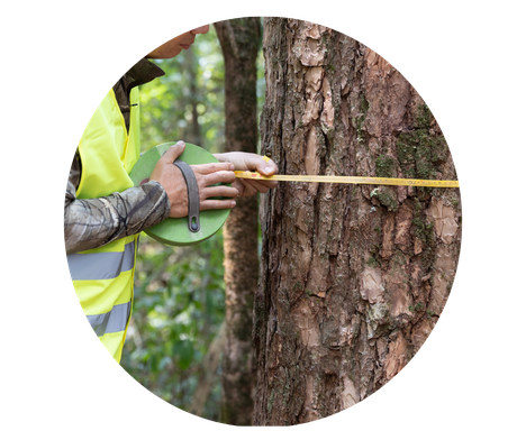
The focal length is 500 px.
**Question:** Compute the depth of the tree trunk at pixel [344, 232] in camera coordinates.
A) 0.465 m B) 1.135 m C) 0.726 m
**Answer:** B

**Question:** In this picture, how far from the camera is the yellow tape measure at pixel [348, 179]?
A) 1.088 m B) 2.349 m C) 10.956 m D) 5.073 m
**Answer:** A

**Question:** Say the depth of the camouflage sleeve at pixel [109, 213].
A) 0.610 m B) 1.061 m C) 0.351 m D) 0.202 m
**Answer:** B

**Question:** Guess how far the person at pixel [130, 205] is from the lens.
A) 1.085 m B) 0.585 m
**Answer:** A

**Question:** I'd like the distance from the camera to the green tape measure reel at pixel [181, 225].
A) 1.164 m B) 4.512 m C) 8.883 m D) 2.292 m
**Answer:** A

**Question:** Depth reading at the spot at [351, 320]?
A) 1.143 m B) 0.590 m
**Answer:** A

**Question:** Please compute the straight-line distance between the green tape measure reel at pixel [181, 225] and the person at pixel [130, 205].
A) 0.132 m B) 0.064 m C) 0.559 m D) 0.272 m
**Answer:** A

